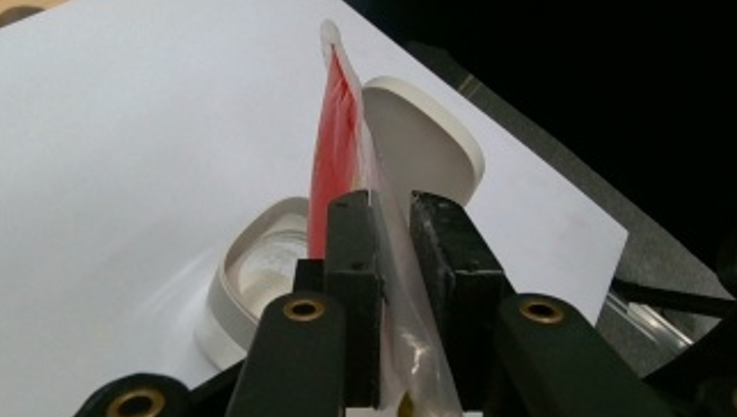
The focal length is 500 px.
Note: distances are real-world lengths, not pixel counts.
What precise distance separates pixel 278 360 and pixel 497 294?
3.7 centimetres

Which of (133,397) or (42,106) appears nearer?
(133,397)

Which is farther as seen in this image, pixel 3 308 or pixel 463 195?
pixel 3 308

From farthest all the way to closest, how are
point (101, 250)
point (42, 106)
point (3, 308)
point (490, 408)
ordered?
point (42, 106) > point (101, 250) > point (3, 308) > point (490, 408)

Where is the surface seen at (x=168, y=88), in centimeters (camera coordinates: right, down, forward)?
(-15.7, -9.4, 38.4)

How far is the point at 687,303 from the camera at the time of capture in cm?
131.3

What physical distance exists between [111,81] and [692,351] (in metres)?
0.582

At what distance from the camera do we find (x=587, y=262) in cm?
46.4

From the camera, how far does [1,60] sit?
341mm

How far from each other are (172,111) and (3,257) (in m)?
0.156

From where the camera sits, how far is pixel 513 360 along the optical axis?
6.8 centimetres

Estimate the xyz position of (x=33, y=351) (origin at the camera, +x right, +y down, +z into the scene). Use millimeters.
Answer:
(-186, 79, 261)

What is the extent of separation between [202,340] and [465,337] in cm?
25.5

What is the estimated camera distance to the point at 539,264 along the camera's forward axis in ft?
1.445

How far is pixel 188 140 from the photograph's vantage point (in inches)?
14.50

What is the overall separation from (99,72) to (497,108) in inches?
52.93

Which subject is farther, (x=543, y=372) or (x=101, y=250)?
(x=101, y=250)

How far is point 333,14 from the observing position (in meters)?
0.504

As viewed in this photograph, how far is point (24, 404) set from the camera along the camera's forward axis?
0.248m

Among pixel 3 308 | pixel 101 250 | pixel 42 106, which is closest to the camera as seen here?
pixel 3 308

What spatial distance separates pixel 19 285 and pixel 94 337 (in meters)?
0.054

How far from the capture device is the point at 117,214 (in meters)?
0.320

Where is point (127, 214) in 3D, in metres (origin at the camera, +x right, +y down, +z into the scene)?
(-0.161, 0.004, 0.322)
